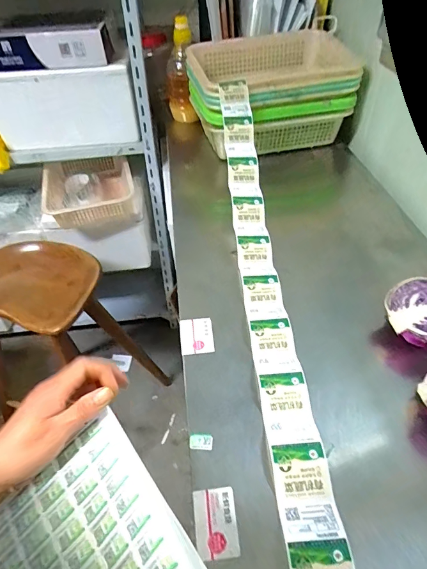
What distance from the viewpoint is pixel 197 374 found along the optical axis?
0.490 m

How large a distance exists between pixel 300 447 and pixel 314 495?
1.85 inches

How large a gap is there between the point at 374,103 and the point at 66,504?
898mm

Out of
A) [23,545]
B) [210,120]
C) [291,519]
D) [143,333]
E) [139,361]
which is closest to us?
[23,545]

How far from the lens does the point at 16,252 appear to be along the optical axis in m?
1.055

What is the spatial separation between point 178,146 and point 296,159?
0.406m

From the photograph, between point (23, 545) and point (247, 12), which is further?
point (247, 12)

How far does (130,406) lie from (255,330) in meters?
1.145

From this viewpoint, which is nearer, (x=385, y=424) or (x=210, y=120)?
(x=385, y=424)

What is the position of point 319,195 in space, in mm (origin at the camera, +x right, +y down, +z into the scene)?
(254, -212, 895)

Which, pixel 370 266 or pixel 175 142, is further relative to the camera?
pixel 175 142

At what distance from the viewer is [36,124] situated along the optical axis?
43.55 inches

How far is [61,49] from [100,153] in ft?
0.908

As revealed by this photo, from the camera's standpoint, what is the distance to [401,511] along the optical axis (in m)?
0.385

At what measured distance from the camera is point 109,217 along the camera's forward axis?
111.7cm

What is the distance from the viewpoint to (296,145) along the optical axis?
2.829ft

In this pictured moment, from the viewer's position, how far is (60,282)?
1.010m

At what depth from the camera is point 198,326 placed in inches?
21.30

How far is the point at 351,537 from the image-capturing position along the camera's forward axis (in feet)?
1.215

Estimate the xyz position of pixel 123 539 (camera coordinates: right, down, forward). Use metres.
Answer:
(-0.072, 0.204, 0.298)

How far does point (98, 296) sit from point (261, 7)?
1284 millimetres

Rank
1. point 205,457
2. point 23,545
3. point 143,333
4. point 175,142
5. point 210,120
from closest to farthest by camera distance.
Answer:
point 23,545 < point 205,457 < point 210,120 < point 175,142 < point 143,333

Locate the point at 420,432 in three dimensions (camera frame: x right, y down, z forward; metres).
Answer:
(0.240, 0.172, 0.433)
